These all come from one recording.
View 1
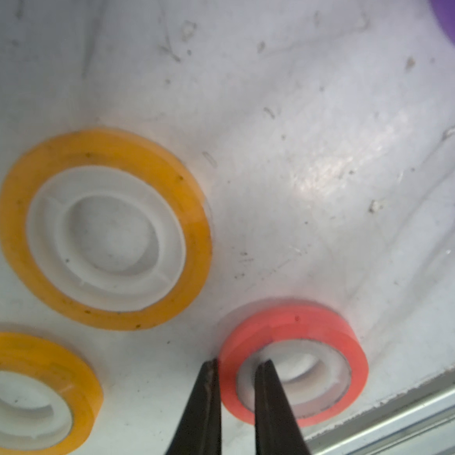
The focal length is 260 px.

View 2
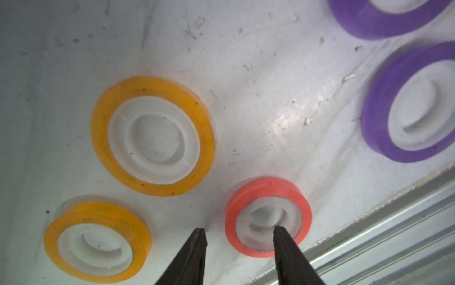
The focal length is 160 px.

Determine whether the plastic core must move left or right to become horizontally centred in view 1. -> right
